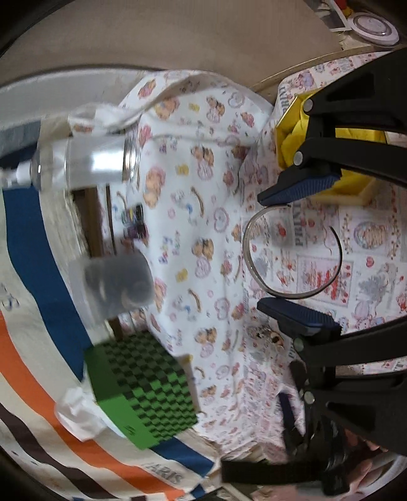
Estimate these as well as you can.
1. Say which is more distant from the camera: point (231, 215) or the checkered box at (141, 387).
point (231, 215)
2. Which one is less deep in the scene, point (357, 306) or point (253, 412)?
point (357, 306)
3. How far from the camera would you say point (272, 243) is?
24.6 cm
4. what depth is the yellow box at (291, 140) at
16.3 cm
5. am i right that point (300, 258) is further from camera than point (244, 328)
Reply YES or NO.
NO
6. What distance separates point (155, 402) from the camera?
19.5 cm
